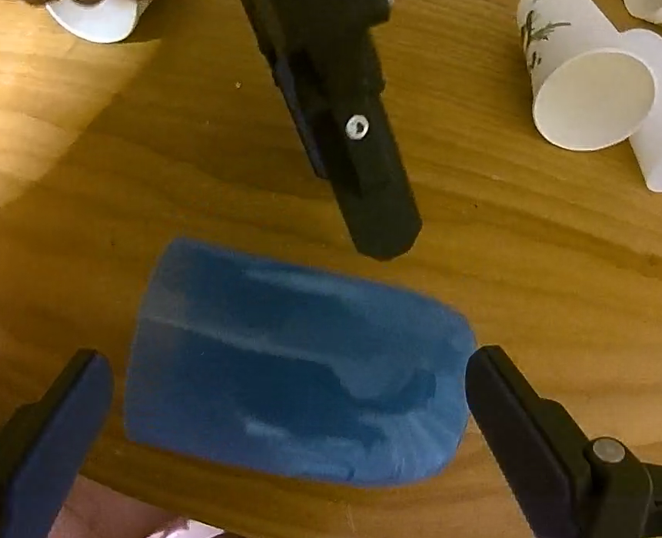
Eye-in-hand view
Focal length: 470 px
viewer distance to the spot at pixel (x=294, y=173): 8.2 inches.
viewer distance to the spot at pixel (x=547, y=329): 7.9 inches.
viewer distance to the spot at pixel (x=466, y=295): 7.9 inches.
